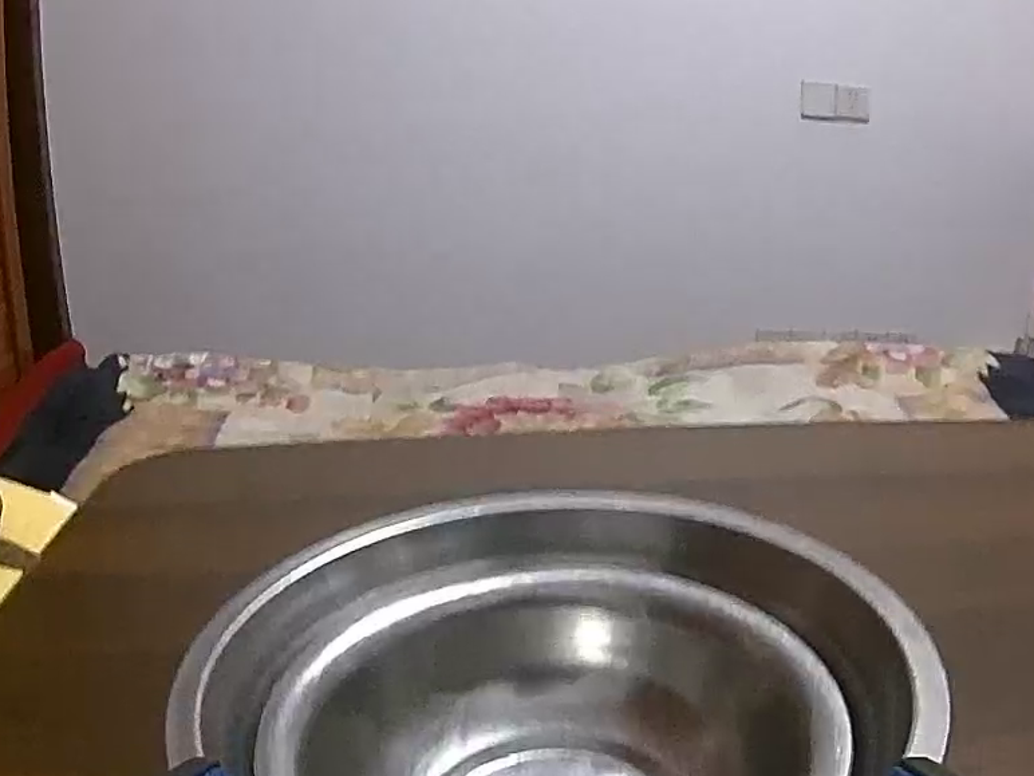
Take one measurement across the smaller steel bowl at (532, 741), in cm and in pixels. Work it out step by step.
Physical size ≈ 13.7 cm
Edge pixels: (256, 741), (852, 741)
Size in the image = 852 - 256 = 596 px
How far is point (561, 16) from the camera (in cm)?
203.8
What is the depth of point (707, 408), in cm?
144.1
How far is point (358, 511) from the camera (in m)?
0.484
